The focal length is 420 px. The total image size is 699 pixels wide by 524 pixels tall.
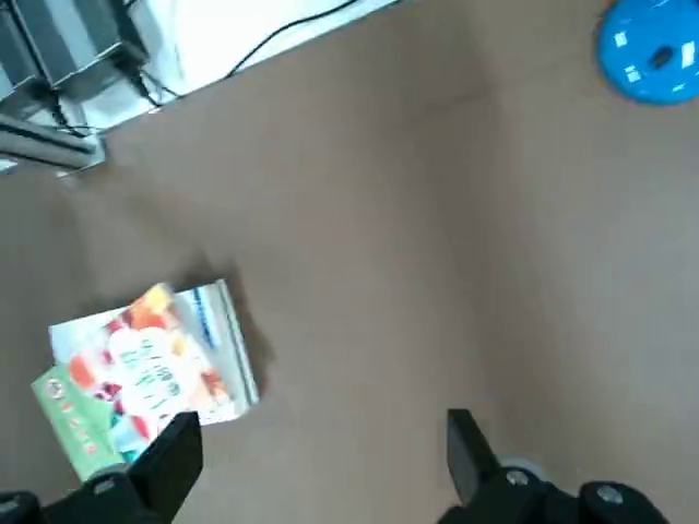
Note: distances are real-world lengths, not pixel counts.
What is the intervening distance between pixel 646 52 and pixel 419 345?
0.414 metres

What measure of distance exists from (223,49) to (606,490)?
24.27 inches

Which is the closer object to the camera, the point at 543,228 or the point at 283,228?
the point at 543,228

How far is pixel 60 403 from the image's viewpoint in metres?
0.552

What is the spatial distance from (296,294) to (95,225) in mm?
308

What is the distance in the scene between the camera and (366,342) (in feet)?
1.769

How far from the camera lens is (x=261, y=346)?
1.843ft

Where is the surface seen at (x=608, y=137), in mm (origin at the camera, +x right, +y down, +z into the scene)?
(298, -147, 484)

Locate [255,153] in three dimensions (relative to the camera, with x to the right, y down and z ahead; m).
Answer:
(-0.126, -0.145, 0.553)

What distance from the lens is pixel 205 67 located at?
56.3cm

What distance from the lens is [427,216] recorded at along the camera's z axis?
20.50 inches

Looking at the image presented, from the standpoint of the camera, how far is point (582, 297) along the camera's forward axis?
0.496m

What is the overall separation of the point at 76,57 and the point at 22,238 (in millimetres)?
275

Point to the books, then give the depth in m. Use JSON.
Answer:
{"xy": [131, 382], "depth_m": 0.532}

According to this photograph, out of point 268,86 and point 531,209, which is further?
point 268,86

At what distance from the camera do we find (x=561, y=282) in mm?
499

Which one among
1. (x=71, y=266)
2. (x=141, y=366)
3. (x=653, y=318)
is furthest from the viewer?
(x=71, y=266)

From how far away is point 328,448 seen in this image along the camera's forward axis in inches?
21.78
